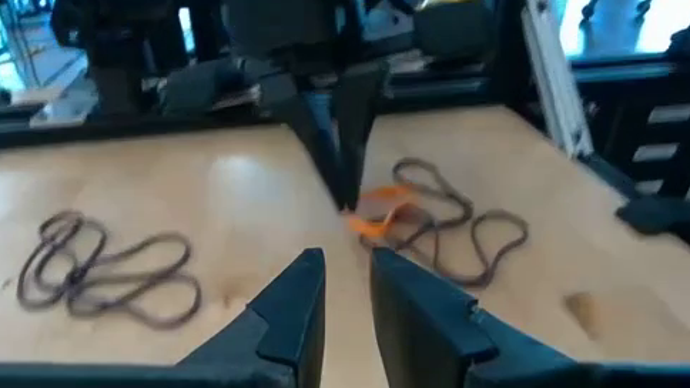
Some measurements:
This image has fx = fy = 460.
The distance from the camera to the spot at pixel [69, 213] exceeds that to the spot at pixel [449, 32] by seventy-five millimetres.
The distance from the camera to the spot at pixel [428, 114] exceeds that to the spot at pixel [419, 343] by three hundred sixty-nine millimetres.
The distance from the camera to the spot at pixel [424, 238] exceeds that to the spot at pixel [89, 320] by fifty-five millimetres.
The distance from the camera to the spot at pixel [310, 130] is two hundred sixty-four millimetres.
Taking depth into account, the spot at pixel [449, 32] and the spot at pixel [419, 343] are one hundred ninety-three millimetres apart.
